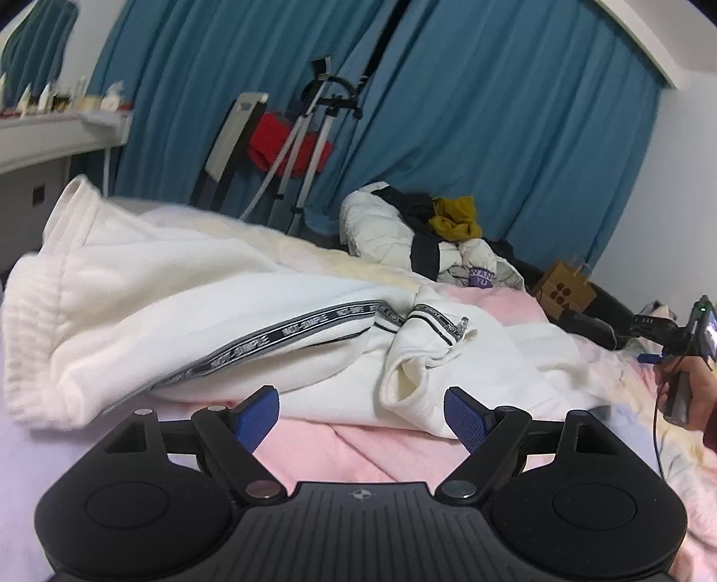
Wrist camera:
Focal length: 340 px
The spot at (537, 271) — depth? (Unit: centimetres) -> 183.1 cm
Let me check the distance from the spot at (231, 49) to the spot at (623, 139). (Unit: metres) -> 2.415 m
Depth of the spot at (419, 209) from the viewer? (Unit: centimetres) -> 139.6 cm
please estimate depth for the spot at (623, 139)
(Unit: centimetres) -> 152.3 cm
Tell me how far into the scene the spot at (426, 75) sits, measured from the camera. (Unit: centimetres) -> 129.7 cm
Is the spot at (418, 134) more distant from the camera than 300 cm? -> nope
